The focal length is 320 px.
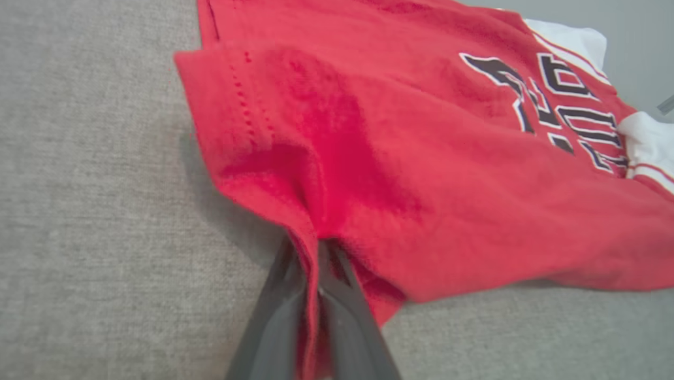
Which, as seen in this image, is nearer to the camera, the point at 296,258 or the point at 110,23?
the point at 296,258

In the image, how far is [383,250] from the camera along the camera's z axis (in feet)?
0.324

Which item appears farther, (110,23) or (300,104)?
(110,23)

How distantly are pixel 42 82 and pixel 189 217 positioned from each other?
0.067 meters

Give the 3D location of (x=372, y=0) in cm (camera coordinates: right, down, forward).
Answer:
(2.3, -12.1, 21.2)

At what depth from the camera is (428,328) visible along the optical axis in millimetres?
105

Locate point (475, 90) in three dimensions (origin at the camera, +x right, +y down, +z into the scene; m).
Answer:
(0.075, -0.054, 0.181)

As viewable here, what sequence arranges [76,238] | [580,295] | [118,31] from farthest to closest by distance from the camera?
1. [580,295]
2. [118,31]
3. [76,238]

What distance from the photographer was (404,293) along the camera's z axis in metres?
0.105

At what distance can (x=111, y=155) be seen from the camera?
0.092 metres

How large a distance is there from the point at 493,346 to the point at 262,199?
0.096 m

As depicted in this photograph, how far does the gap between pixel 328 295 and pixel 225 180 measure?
0.145 feet

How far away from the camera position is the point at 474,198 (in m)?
0.113

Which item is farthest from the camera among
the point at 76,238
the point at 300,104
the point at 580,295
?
the point at 580,295

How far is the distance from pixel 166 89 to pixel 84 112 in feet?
0.092

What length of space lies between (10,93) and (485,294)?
175mm

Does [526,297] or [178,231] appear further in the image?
[526,297]

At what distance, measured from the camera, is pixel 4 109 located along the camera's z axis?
0.283 feet

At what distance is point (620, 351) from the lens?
139 mm

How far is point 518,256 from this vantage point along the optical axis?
0.122 meters

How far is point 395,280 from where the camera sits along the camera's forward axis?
3.95 inches

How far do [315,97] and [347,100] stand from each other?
1.0cm

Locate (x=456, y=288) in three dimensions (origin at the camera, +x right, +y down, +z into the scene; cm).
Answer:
(4.1, 3.4, 10.9)
